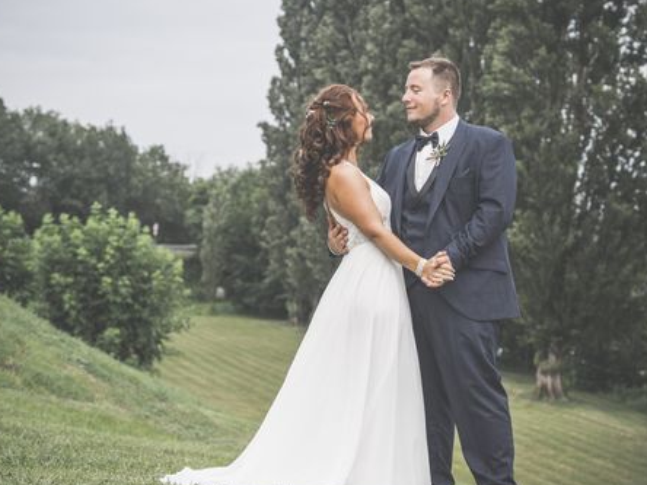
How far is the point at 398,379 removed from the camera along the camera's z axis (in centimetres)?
474

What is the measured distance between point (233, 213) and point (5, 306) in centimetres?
3832

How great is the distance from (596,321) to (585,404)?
313 cm

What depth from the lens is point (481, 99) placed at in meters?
24.1

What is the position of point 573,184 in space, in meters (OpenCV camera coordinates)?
(6.03, -1.41, 19.34)

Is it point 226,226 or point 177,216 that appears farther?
point 177,216

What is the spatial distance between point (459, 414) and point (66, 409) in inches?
273

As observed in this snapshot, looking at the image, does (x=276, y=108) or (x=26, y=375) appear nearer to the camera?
(x=26, y=375)

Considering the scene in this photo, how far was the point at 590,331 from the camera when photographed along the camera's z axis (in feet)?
63.9

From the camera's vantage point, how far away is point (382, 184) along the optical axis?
5.35 metres

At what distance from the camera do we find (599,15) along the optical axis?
2036 cm

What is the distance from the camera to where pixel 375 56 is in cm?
2736

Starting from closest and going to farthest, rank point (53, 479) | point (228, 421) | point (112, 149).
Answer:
point (53, 479), point (228, 421), point (112, 149)

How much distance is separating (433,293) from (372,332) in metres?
0.43

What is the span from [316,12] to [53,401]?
91.8 ft

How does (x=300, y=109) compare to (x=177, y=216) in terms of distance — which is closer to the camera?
(x=300, y=109)

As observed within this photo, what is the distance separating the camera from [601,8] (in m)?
20.1

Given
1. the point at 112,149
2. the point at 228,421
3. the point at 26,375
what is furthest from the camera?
the point at 112,149

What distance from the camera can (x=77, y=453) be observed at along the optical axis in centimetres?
610

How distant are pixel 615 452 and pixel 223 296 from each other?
39077 millimetres

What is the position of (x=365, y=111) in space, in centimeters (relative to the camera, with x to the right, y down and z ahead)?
(27, -84, 514)

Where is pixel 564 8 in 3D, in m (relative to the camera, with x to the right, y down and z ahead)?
(6.03, -5.86, 20.06)

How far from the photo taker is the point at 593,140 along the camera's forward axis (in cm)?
1967
